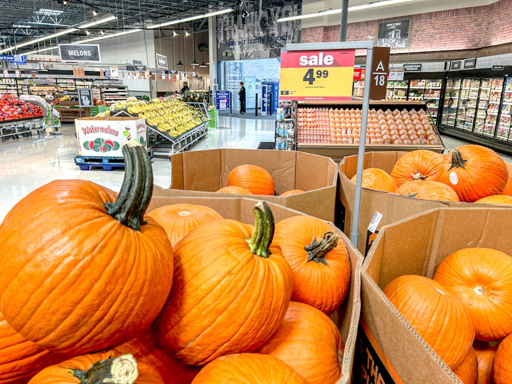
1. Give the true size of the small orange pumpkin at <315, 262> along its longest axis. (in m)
0.261 m
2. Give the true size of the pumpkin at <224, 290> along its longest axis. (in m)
0.370 m
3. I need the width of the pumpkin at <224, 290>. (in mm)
262 mm
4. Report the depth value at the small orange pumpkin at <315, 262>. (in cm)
118.1 cm
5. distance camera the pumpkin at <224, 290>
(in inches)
37.4 in
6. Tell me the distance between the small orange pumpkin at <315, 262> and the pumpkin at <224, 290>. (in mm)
320 mm
